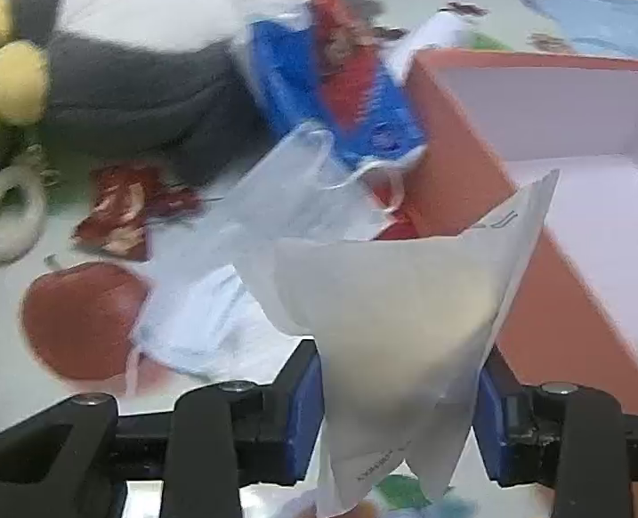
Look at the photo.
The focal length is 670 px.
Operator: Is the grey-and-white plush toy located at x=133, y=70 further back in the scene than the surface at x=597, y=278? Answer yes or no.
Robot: No.
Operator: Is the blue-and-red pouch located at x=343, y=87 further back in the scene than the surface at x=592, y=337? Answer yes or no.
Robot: Yes.
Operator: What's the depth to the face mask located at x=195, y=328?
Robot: 39.1 centimeters.
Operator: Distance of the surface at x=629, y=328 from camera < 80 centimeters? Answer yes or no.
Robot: Yes.
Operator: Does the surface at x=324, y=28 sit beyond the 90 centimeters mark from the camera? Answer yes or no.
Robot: No.
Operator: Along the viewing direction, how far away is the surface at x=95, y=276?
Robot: 40.8 centimeters.
